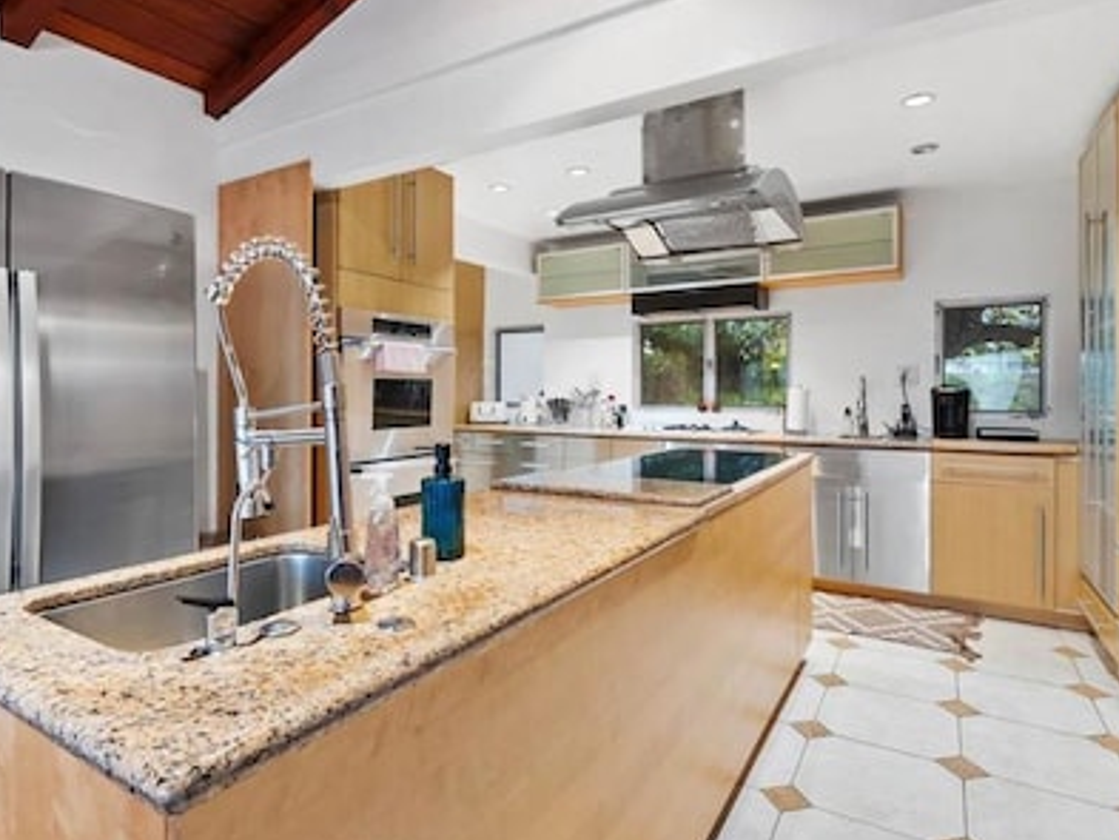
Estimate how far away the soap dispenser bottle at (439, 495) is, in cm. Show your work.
Edge pixels: (442, 443), (442, 561)
True size: about 21.9 cm
Size in pixels = 561 - 443 = 118 px
Focal length: about 680 px
Depth = focal length * true size / size in pixels = 680 * 21.9 / 118 = 126.2 cm
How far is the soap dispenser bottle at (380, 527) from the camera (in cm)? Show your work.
Edge pixels: (382, 474), (382, 592)
True size: about 19.2 cm
Size in pixels = 592 - 474 = 118 px
Depth = focal length * true size / size in pixels = 680 * 19.2 / 118 = 110.6 cm
